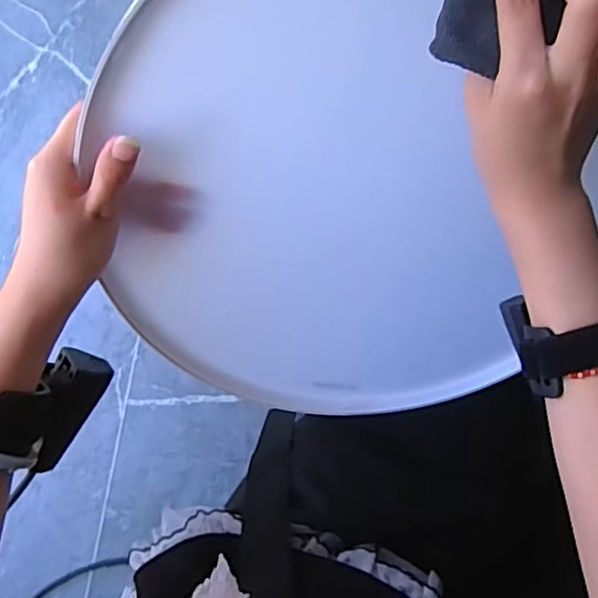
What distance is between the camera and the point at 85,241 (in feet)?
1.021

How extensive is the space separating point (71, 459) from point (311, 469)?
25.7cm

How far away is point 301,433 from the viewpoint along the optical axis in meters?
0.482

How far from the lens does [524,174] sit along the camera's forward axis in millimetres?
289

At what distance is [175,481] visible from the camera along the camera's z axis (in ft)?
1.857

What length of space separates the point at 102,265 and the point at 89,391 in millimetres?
89

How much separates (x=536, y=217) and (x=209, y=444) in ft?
1.265

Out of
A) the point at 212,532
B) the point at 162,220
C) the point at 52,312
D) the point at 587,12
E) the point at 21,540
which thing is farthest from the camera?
the point at 21,540

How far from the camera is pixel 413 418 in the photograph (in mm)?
486

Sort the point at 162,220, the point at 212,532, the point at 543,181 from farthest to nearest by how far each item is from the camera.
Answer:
the point at 212,532 → the point at 162,220 → the point at 543,181

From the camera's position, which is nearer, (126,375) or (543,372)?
(543,372)

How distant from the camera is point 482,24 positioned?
10.45 inches

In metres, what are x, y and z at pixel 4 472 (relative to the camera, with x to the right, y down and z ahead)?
(-0.158, 0.092, 0.329)

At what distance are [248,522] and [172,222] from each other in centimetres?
20.6

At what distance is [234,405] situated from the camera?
0.569 metres

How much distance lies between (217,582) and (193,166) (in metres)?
0.220

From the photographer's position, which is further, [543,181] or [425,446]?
[425,446]

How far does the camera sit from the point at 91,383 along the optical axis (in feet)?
1.213

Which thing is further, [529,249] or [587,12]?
[529,249]

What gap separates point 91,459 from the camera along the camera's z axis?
0.569 metres

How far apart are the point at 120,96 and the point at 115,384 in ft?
1.154

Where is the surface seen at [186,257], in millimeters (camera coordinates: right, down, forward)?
(-73, -27, 377)

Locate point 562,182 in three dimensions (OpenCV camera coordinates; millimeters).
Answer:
(136, -60, 294)
